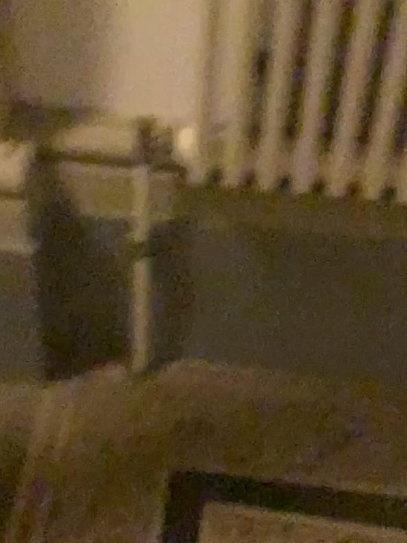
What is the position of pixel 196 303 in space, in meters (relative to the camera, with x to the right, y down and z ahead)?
(-0.01, 0.05, 1.74)

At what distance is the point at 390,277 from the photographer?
1660 millimetres

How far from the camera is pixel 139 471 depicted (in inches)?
64.5

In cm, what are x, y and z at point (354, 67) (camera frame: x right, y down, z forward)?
(18, -25, 134)

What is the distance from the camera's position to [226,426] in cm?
172

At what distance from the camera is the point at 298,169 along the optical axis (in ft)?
4.75

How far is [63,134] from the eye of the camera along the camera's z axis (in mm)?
1549

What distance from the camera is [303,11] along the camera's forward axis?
134 cm

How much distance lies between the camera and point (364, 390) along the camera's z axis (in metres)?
1.76

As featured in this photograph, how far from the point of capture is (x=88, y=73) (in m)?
1.52

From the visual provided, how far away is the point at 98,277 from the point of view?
1721 millimetres
